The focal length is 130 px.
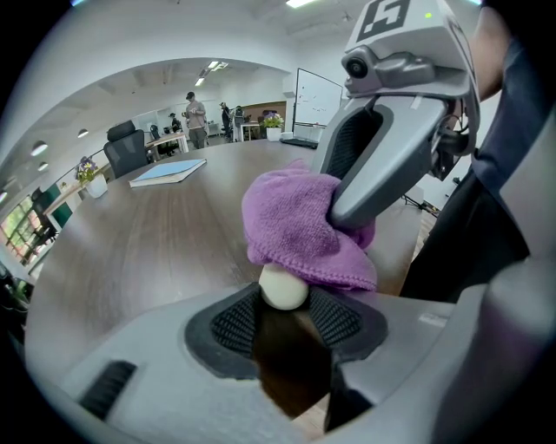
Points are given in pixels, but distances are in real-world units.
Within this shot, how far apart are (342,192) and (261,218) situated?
0.061 meters

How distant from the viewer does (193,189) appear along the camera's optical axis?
0.772ft

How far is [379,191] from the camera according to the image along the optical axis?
7.3 centimetres

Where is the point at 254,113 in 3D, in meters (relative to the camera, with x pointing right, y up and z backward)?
(-0.963, 3.574, -3.673)

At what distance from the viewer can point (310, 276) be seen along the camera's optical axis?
8.7 centimetres

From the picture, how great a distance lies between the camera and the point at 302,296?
73 mm

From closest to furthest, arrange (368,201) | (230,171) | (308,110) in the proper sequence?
(368,201)
(230,171)
(308,110)

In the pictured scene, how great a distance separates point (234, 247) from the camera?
0.459 feet

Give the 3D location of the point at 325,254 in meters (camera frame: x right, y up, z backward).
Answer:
(0.029, -0.025, -0.086)

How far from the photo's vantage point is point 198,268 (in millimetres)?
116

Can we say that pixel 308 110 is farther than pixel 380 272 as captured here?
Yes

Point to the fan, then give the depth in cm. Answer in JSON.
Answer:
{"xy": [284, 289], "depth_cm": 7.2}

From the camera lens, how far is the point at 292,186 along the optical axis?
9.1 cm

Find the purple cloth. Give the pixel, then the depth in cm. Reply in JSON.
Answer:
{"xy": [299, 230], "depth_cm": 8.3}

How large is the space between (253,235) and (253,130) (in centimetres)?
481.1

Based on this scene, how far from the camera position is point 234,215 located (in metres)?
0.181

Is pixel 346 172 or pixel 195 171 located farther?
pixel 195 171

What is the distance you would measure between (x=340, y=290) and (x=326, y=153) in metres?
0.115

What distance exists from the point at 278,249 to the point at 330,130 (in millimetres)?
124
